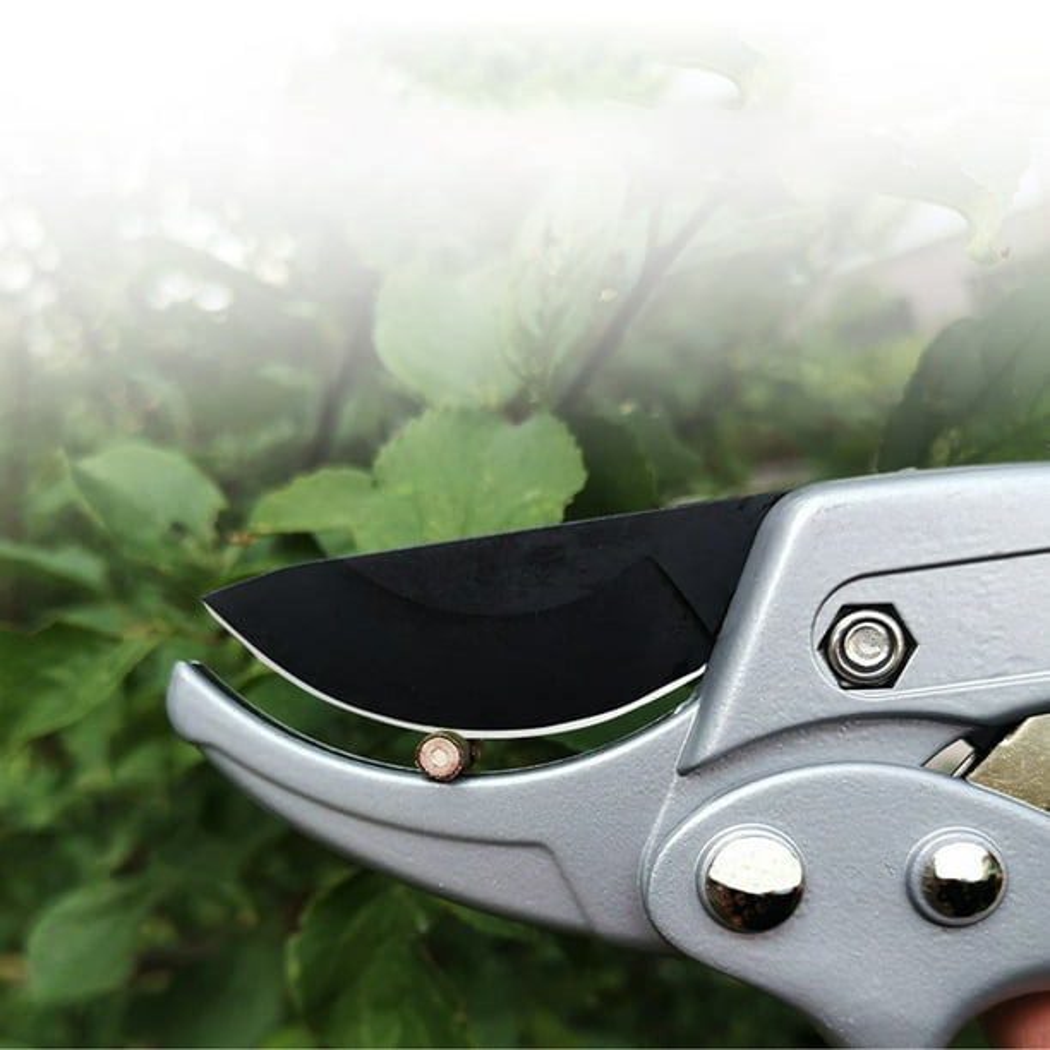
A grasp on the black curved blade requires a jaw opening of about 0.7 inches.
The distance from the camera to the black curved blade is 7.0 inches.
